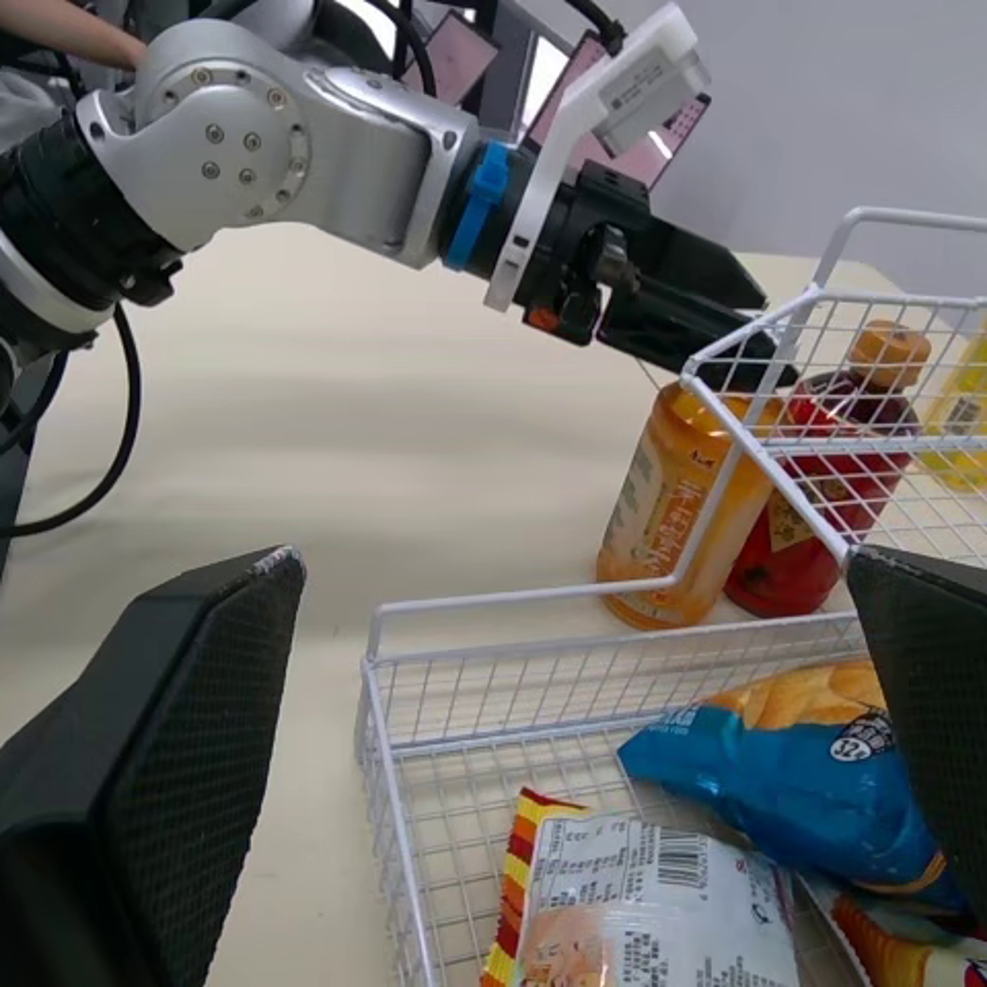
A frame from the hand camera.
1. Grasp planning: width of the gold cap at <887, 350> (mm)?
approximately 30mm
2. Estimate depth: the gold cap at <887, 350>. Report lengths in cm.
approximately 34.8cm
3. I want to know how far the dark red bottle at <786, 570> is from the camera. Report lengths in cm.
approximately 39.2cm
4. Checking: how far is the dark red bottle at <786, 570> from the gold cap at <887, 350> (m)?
approximately 0.113m
